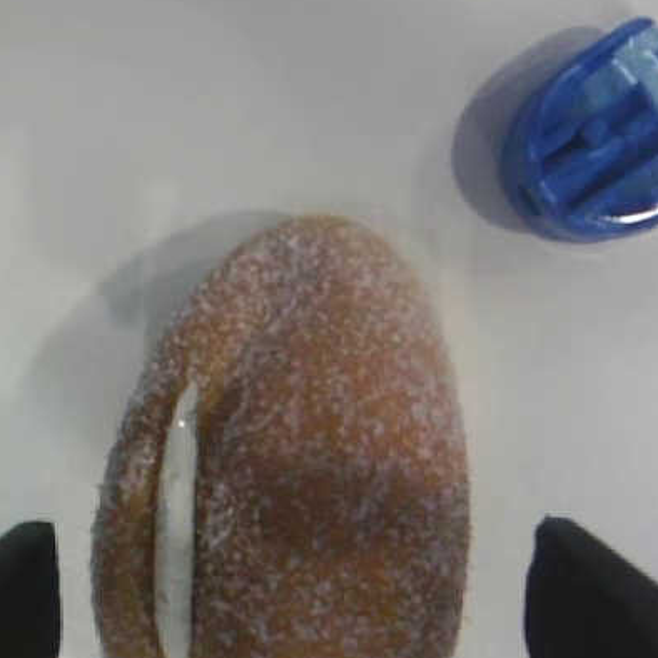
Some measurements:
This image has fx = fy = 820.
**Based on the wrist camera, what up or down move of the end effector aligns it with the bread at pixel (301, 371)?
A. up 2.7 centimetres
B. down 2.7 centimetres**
A. up 2.7 centimetres

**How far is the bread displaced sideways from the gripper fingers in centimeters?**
Right 0.1 centimetres.

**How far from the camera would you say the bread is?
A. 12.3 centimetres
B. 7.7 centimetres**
A. 12.3 centimetres

